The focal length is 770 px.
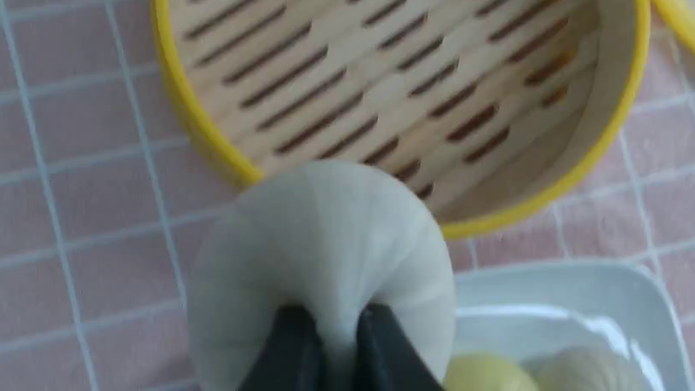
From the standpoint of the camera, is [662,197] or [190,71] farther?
[662,197]

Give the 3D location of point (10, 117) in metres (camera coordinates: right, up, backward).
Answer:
(-0.154, 0.036, -0.344)

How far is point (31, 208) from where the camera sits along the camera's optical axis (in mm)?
343

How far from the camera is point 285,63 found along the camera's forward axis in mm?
346

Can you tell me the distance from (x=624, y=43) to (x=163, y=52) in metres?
0.20

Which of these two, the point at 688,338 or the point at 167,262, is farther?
the point at 688,338

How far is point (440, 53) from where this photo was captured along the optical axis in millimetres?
360

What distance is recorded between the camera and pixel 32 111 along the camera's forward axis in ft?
1.14

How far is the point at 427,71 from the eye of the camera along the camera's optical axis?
0.36m

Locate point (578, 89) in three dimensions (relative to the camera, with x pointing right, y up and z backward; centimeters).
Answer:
(10.7, 4.9, -36.2)

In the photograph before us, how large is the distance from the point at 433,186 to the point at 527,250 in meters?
0.07

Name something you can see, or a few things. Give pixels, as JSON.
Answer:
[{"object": "held bun", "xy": [321, 245]}]

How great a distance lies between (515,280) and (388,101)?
10.8 centimetres

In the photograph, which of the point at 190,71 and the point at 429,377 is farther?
the point at 190,71

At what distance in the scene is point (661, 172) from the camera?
0.42 meters

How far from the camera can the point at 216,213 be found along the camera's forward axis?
36.2 centimetres

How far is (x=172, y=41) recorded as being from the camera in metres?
0.31

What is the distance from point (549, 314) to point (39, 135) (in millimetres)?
259
